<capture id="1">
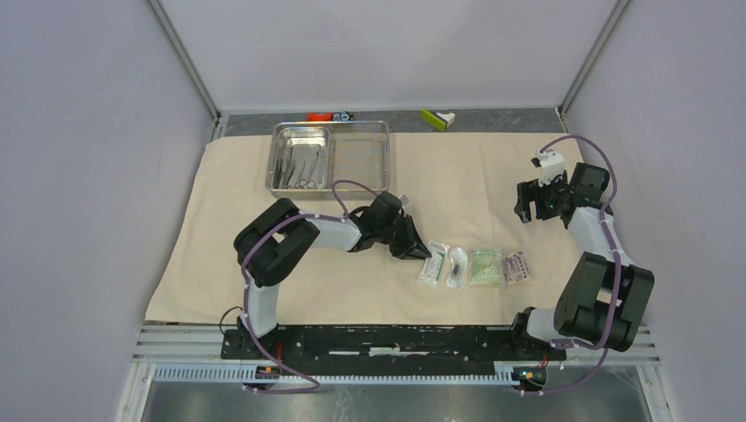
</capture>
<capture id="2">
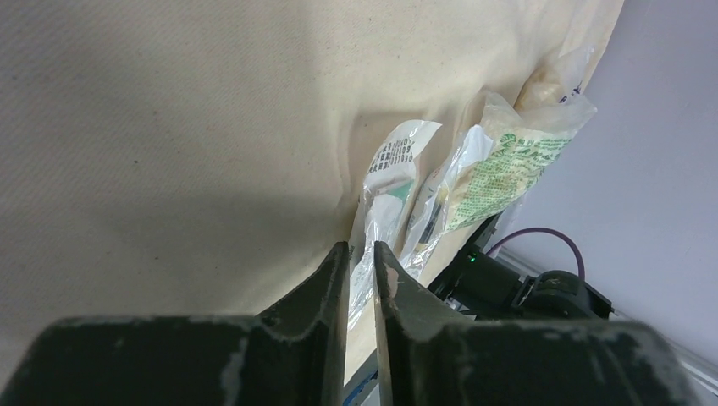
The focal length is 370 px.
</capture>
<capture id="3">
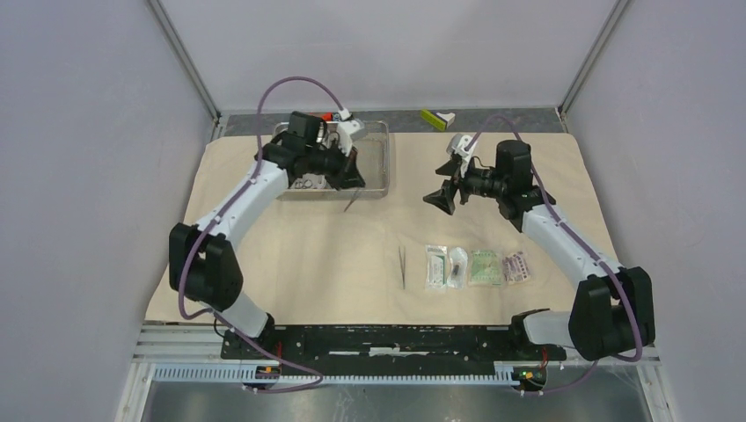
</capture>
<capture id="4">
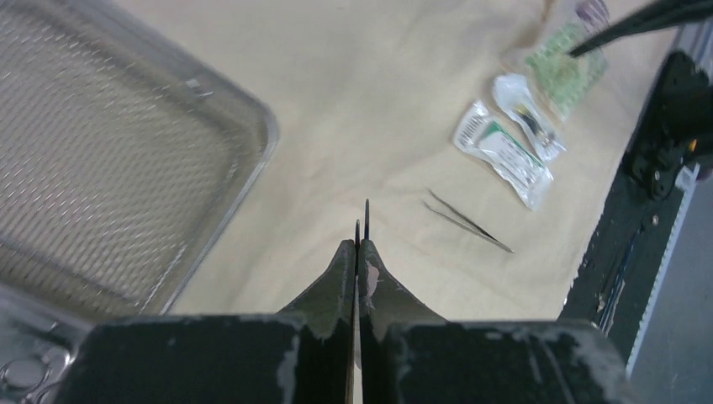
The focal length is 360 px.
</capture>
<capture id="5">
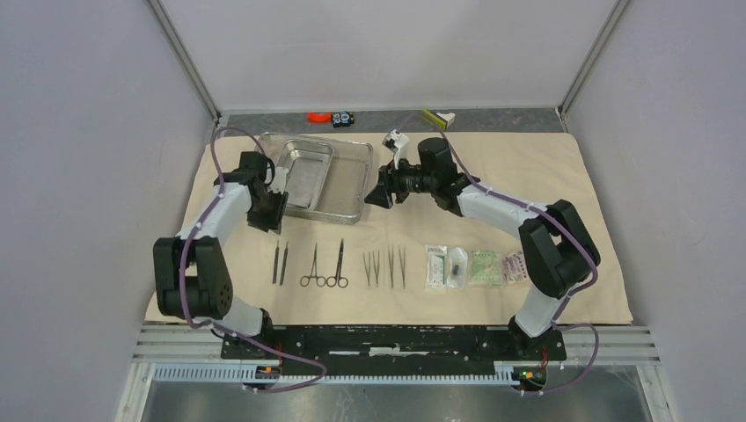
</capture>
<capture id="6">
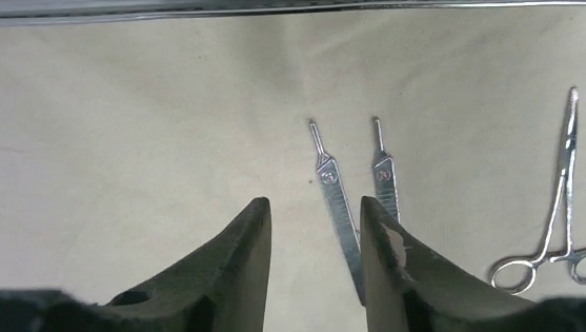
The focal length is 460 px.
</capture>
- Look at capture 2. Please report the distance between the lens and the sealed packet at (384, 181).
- 0.144 meters
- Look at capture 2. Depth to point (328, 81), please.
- 0.099 meters
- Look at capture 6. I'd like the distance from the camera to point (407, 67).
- 0.173 meters
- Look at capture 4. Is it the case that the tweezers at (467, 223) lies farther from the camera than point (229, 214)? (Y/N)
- Y
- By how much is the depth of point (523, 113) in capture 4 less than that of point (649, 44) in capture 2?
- 0.065 meters
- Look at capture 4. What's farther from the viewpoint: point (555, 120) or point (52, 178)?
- Point (555, 120)
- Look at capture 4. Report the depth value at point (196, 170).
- 0.297 meters
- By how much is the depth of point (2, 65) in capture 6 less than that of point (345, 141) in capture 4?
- 0.156 meters
